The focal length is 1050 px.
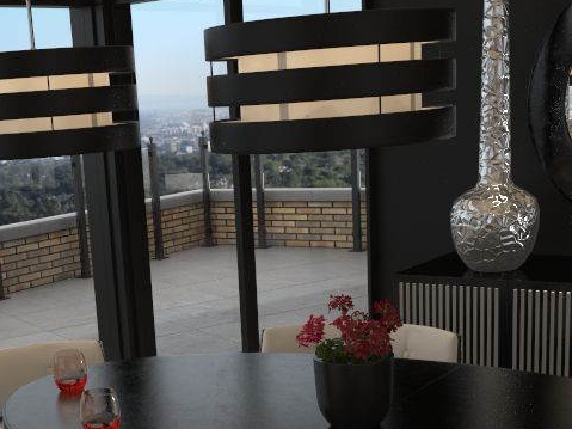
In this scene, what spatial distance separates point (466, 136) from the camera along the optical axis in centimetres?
483

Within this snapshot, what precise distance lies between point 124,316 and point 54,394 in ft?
9.98

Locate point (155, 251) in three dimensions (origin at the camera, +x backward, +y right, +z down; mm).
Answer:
(-5824, -717, 200)

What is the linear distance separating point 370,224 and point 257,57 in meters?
2.85

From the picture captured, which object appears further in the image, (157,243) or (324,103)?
(157,243)

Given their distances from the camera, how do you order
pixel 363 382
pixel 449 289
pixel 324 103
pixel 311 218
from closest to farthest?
pixel 324 103, pixel 363 382, pixel 449 289, pixel 311 218

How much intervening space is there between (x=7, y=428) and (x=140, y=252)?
3.36m

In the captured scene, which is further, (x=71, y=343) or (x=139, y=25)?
(x=139, y=25)

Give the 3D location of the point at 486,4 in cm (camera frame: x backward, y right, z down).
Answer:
(-430, 75, -78)

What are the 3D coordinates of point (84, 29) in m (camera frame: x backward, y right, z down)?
(-5.70, -1.07, -0.97)

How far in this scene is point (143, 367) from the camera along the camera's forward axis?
3.07 m

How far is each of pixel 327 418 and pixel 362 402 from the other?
103mm

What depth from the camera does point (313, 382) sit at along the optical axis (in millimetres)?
2832

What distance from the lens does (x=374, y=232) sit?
16.7 feet

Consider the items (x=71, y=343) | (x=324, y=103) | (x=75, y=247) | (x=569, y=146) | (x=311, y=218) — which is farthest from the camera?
(x=75, y=247)

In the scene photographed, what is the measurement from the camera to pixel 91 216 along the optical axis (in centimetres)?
575

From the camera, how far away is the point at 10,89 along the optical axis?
8.80 feet

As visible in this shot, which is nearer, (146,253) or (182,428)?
(182,428)

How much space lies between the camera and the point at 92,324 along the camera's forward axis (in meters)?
5.77

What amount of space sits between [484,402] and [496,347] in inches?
64.9

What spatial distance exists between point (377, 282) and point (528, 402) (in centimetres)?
256

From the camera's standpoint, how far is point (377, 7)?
4980mm

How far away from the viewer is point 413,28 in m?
2.18
